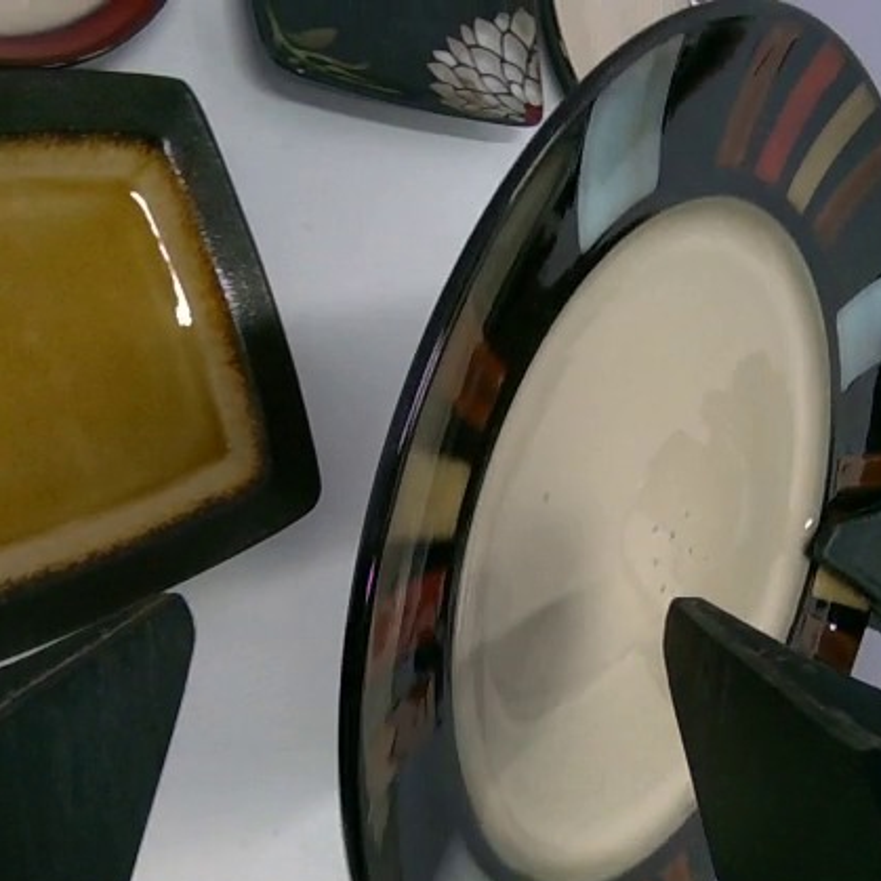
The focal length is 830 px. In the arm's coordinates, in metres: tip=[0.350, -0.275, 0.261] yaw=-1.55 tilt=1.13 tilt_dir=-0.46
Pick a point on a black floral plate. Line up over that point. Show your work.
Black floral plate: pixel (455, 57)
Spot straight below the gripper: (427, 610)
Offset right in the picture: about 0.204 m
Offset up in the picture: about 0.284 m
Picture right, in the arm's axes = (cos(yaw), sin(yaw)) = (cos(-1.55), sin(-1.55)) = (0.021, -1.000)
Picture up, in the arm's axes = (-sin(yaw), cos(yaw)) = (1.000, 0.021)
Move = offset right * picture right + offset up * picture up = 0.204 * (0.021, -1.000) + 0.284 * (1.000, 0.021) = (0.288, -0.198) m
New position = tip + move = (0.350, -0.275) + (0.288, -0.198) = (0.638, -0.473) m
Length of the move = sqrt(0.288^2 + (-0.198)^2) = 0.349 m
Already lined up (within 0.02 m)? 0.349 >= 0.02, so no
